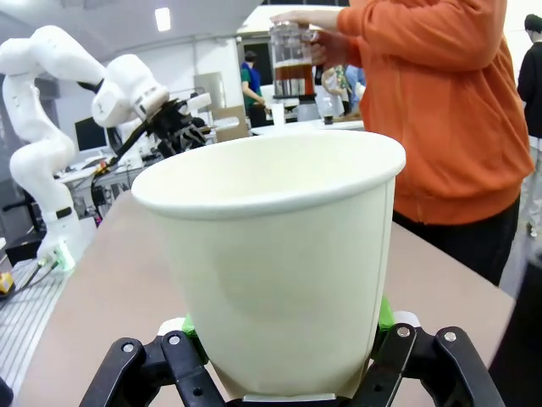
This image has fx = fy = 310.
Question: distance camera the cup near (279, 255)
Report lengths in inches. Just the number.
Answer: 2.5

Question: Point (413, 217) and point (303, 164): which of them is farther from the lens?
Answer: point (413, 217)

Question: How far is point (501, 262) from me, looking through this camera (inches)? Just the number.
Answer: 18.6

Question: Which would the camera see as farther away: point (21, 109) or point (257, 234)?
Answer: point (21, 109)

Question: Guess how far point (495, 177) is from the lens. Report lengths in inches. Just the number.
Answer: 15.3

